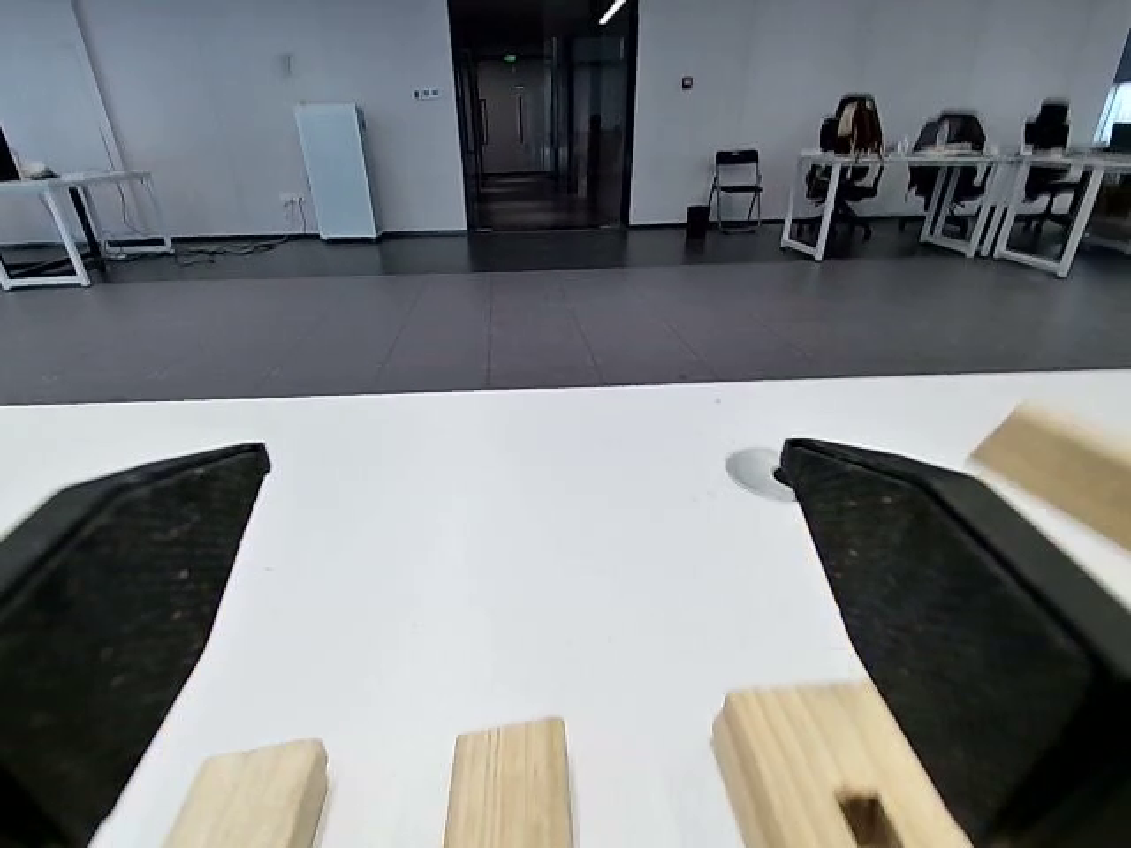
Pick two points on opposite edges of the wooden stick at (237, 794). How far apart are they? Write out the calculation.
Real size ~ 4.2 cm
Opposite edges: (189, 794), (326, 794)
Apparent size = 326 - 189 = 137 px
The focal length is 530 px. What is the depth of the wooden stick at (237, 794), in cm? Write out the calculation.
Depth = focal length * real size / apparent size = 530 * 4.2 / 137 = 16.2 cm
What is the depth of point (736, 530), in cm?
31.1
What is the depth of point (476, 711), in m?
0.210
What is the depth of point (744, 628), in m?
0.248
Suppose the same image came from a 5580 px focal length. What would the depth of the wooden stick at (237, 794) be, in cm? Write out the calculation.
Depth = focal length * real size / apparent size = 5580 * 4.2 / 137 = 171.1 cm
